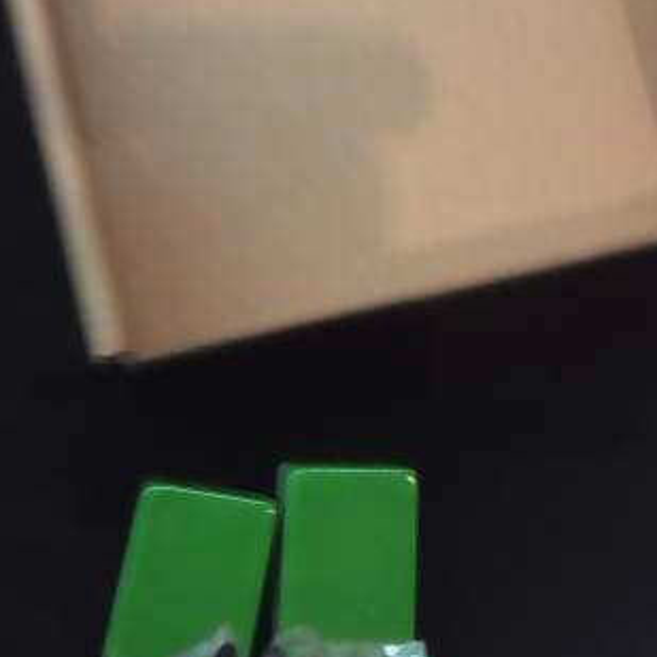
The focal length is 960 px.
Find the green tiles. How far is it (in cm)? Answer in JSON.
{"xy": [345, 556], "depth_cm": 22.9}
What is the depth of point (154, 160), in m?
0.254
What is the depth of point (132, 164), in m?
0.253
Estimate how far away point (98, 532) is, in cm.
24.2
